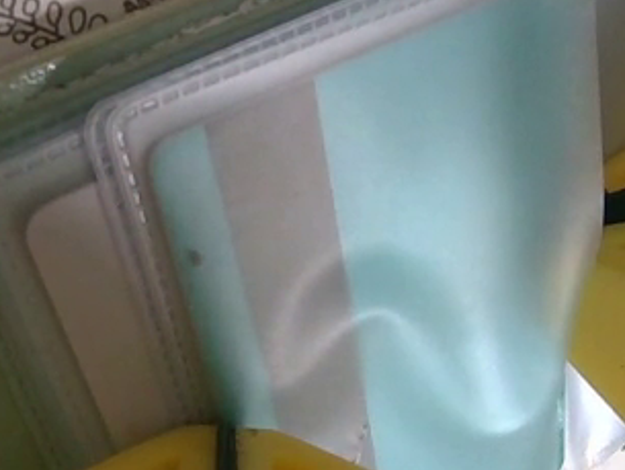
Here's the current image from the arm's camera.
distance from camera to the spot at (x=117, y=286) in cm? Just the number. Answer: 7.9
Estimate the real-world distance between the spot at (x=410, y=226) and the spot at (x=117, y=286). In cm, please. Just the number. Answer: 3.7
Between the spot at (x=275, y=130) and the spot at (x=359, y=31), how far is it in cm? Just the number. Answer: 1.4
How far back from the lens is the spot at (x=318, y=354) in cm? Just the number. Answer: 9.7
